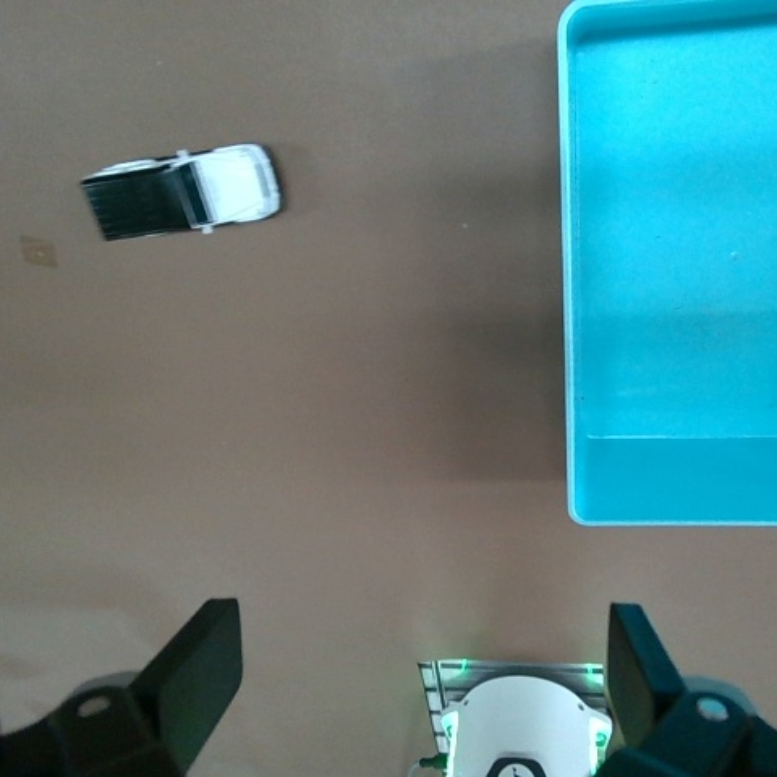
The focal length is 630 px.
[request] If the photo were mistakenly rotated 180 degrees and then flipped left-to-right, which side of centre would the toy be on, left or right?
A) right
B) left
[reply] B)
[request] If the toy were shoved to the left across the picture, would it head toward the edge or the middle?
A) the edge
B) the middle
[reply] A)
